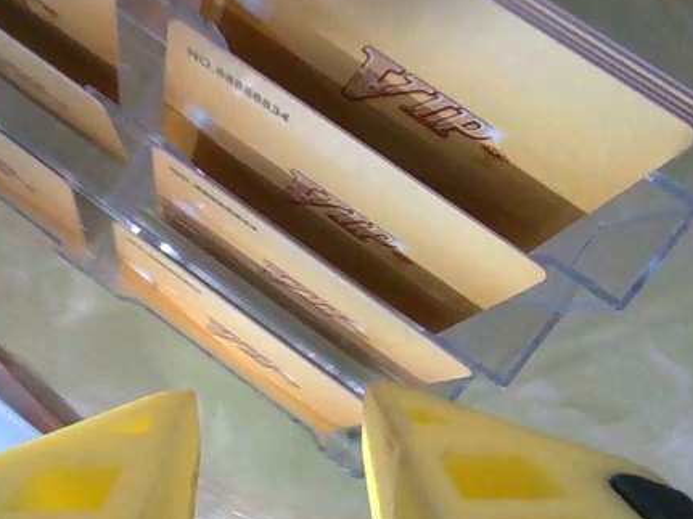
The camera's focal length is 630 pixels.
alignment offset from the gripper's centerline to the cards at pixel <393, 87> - 22 millimetres right; 36 millimetres up
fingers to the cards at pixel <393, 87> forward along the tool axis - 47 millimetres
